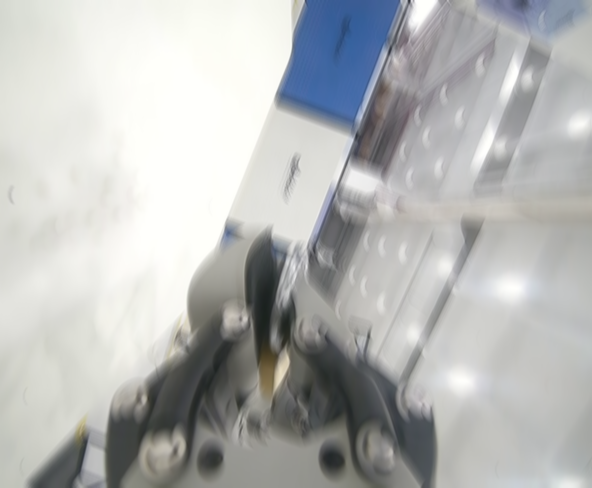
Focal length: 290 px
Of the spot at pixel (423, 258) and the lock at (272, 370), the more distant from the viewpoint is the spot at pixel (423, 258).
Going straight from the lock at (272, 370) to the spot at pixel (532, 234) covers 5.73m.
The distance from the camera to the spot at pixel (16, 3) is 0.09m.
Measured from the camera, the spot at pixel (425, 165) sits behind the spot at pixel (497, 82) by 1.43m.
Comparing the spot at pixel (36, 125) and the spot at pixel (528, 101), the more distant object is the spot at pixel (528, 101).
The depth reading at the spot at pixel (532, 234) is 4.51m.
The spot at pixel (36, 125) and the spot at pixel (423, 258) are 6.68m apart.
